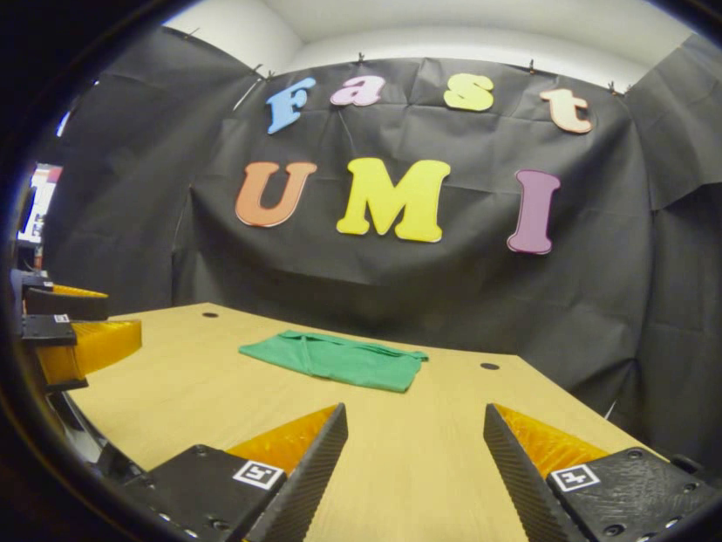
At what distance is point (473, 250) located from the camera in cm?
79.4

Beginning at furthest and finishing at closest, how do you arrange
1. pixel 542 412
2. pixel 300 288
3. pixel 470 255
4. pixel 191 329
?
pixel 300 288 > pixel 470 255 > pixel 191 329 > pixel 542 412

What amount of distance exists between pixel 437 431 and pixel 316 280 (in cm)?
67.0

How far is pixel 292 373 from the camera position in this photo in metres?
0.515

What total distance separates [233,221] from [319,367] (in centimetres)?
73.9

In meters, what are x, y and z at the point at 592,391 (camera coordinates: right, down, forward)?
(0.731, 0.449, 0.588)

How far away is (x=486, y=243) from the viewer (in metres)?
0.784

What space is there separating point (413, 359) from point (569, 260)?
0.610 meters

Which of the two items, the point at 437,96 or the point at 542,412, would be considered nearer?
the point at 542,412

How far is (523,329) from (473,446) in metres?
0.599

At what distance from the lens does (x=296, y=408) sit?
0.383m

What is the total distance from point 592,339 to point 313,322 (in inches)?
36.90

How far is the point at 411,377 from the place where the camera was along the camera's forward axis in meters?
0.535

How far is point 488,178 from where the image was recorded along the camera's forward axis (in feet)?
2.614

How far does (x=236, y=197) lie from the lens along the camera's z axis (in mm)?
998

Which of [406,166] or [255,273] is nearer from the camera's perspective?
[406,166]

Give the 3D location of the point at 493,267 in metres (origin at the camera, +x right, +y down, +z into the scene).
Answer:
(0.406, -0.016, 0.788)

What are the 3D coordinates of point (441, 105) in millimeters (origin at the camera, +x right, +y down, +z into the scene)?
(264, -735, 866)

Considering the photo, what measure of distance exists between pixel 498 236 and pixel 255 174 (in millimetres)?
937

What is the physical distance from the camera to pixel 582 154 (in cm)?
66.8

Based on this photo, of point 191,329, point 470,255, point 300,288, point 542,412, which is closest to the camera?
point 542,412

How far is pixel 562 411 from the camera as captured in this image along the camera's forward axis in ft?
1.199
